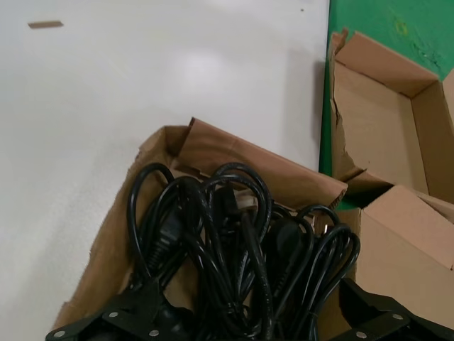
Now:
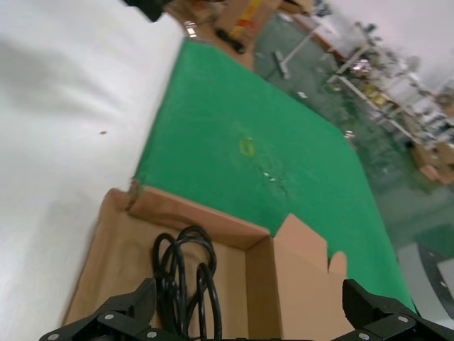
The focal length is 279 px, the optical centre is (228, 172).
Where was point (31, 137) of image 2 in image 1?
[266, 10]
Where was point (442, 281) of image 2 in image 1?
out of view
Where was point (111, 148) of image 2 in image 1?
[309, 20]
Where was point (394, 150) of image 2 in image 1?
out of view
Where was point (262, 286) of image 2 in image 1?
[432, 115]
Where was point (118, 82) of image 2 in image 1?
out of view
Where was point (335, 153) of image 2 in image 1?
out of view
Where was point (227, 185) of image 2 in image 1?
hidden
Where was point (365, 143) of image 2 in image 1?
out of view
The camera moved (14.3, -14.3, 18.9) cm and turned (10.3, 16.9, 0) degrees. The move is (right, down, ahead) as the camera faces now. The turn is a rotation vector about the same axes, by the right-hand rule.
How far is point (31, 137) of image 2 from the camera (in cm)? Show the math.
Match in image 1: (266, 10)
Lens distortion: small
Without the rotation = (266, 10) rotated by (-10.3, -16.9, 0) degrees = (183, 71)
Disparity in x = 183 - 31 = 152 px
Pixels from centre = 183 - 228 = -45 px
Depth = (focal length * move right - pixels from centre * move ahead) / disparity = (279 * 14.3 - (-45) * 18.9) / 152 = (3989.7 - (-850.5)) / 152 = 4840.2 / 152 = 31.8 cm
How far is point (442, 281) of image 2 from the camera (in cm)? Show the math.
Match in image 1: out of view, so can't triangulate
Depth by eye ~ 184.5 cm
